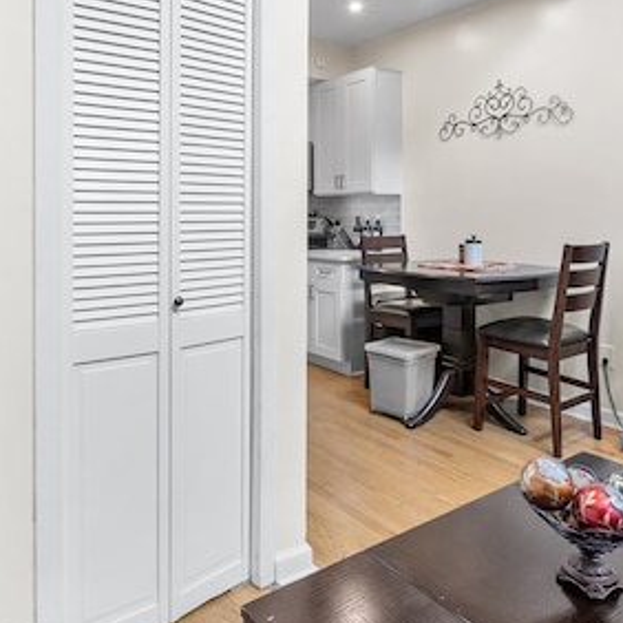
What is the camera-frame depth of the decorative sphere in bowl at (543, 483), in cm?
109.2
